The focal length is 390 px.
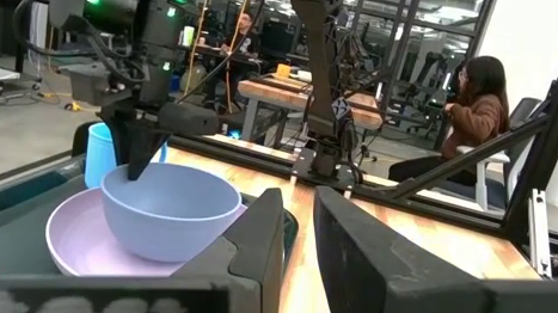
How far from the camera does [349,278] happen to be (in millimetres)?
76

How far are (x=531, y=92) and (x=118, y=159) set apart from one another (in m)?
3.81

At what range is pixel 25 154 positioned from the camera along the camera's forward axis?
252.4 cm

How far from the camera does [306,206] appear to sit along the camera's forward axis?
676mm

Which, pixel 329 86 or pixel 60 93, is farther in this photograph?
pixel 60 93

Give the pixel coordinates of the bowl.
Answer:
[170,212]

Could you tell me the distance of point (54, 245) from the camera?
35.6 cm

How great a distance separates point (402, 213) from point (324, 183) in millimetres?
156

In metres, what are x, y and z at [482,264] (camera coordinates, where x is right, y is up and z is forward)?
(0.314, -0.167, 0.615)

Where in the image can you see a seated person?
[473, 98]

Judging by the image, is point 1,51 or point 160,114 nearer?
point 160,114

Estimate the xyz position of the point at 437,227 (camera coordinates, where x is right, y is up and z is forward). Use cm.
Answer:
(28.8, -12.8, 71.8)

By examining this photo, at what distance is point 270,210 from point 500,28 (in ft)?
14.49

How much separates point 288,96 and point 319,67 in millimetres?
1215

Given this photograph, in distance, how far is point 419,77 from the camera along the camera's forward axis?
419.8cm

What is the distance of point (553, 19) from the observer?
3280 mm

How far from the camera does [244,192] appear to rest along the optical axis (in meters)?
0.67

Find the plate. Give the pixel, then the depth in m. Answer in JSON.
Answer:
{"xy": [79, 241], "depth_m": 0.402}

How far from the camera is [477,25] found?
13.004 ft

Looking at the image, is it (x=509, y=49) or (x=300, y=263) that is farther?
(x=509, y=49)
